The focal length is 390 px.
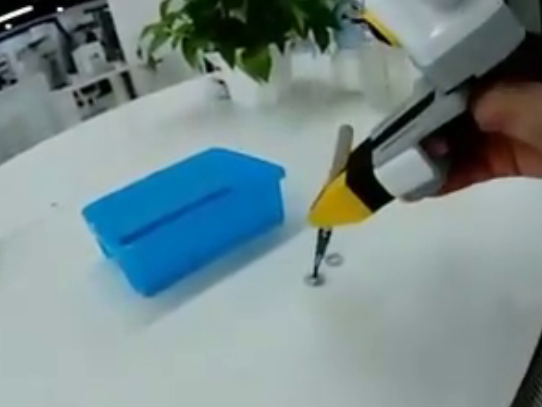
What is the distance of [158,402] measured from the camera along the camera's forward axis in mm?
211

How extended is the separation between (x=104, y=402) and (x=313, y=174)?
339mm

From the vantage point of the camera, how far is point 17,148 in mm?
1355

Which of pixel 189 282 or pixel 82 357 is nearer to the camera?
pixel 82 357

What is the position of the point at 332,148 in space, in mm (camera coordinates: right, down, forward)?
(84, -76, 529)

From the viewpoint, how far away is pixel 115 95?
385.6cm

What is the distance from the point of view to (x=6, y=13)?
3804 millimetres

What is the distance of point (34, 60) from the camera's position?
8.778 feet

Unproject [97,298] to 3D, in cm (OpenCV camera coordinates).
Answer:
(-15.2, 8.1, 31.1)

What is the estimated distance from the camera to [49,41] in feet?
14.155

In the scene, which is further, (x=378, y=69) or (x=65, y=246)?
(x=378, y=69)

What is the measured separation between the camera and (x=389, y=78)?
641 mm

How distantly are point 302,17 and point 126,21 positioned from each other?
2.879 meters

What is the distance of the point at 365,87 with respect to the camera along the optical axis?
690mm

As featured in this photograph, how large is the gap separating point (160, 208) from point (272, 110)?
0.406 m

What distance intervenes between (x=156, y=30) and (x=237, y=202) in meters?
0.543

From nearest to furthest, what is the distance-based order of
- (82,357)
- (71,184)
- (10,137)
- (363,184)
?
(363,184) → (82,357) → (71,184) → (10,137)

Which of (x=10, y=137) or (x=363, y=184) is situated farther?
(x=10, y=137)

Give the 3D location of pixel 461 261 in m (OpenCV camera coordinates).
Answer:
(0.159, 0.039, 0.295)

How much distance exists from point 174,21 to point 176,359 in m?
0.660

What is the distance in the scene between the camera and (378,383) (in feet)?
0.683

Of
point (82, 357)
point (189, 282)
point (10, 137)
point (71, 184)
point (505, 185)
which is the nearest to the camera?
point (82, 357)

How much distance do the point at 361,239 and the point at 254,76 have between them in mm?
475
